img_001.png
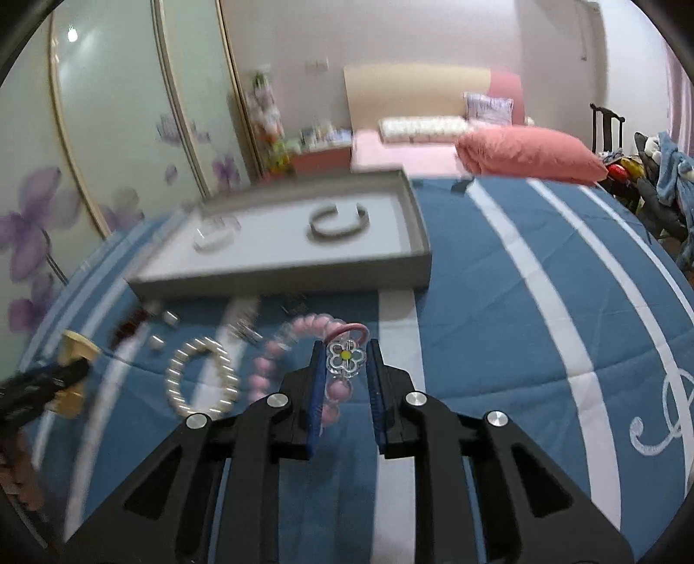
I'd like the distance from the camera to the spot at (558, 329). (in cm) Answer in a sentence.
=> The distance between the camera and the spot at (558, 329) comes out to 14.9 centimetres.
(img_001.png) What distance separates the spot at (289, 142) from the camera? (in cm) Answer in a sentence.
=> The camera sees the spot at (289, 142) at a depth of 187.8 centimetres.
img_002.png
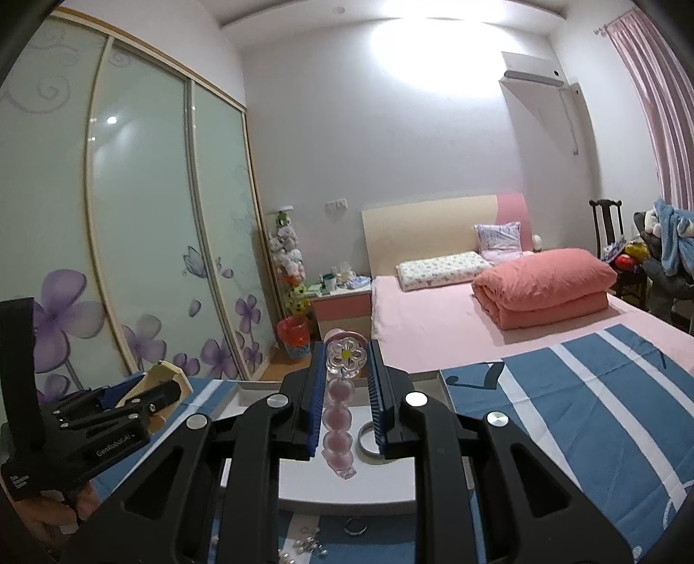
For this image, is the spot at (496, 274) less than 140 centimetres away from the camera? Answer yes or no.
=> yes
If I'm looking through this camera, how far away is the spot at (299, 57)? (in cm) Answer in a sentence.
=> From the lens, the spot at (299, 57) is about 180.4 centimetres away.
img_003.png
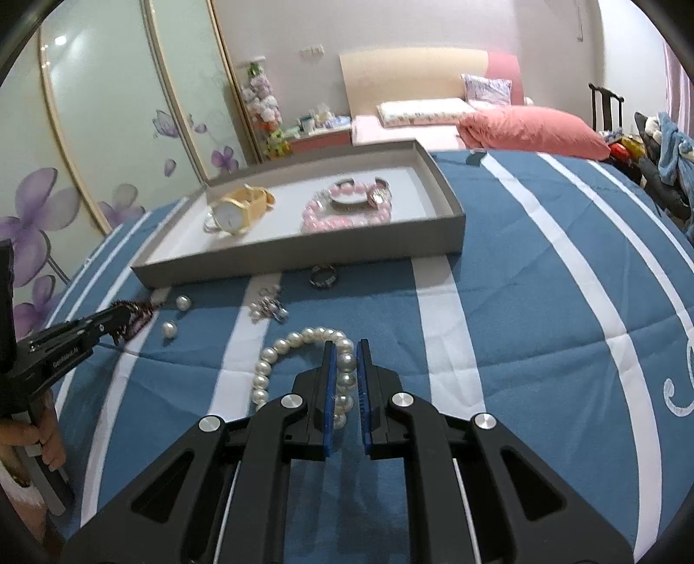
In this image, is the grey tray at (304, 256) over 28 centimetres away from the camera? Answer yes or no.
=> no
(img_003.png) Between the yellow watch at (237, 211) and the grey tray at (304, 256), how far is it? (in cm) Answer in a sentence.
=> The yellow watch at (237, 211) lies at a distance from the grey tray at (304, 256) of about 11.0 centimetres.
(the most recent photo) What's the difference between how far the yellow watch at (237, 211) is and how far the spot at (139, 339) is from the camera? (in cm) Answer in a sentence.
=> Relative to the camera, the yellow watch at (237, 211) is deeper than the spot at (139, 339) by 6.3 centimetres.
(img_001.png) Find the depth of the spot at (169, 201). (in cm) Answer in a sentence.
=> Relative to the camera, the spot at (169, 201) sits at a depth of 112.3 centimetres.
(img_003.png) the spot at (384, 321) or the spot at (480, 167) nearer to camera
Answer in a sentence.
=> Of the spot at (384, 321) and the spot at (480, 167), the shallower in depth is the spot at (384, 321).
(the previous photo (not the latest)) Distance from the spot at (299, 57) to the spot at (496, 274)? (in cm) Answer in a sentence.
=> The distance of the spot at (496, 274) from the spot at (299, 57) is about 243.8 centimetres.
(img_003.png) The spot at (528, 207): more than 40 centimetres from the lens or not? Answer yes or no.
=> no
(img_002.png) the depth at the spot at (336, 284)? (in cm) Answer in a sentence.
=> Looking through the camera, the spot at (336, 284) is about 208.2 centimetres away.
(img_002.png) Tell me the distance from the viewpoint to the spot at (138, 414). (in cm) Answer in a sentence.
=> The camera depth at the spot at (138, 414) is 9.9 centimetres.
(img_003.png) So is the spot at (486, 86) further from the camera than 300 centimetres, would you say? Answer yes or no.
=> no
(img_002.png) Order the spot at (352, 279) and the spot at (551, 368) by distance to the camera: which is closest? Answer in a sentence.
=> The nearer to the camera, of the spot at (352, 279) and the spot at (551, 368), is the spot at (551, 368).
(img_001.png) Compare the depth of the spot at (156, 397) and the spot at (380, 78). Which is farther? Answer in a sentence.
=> In terms of distance to the camera, between the spot at (156, 397) and the spot at (380, 78) the larger belongs to the spot at (380, 78).
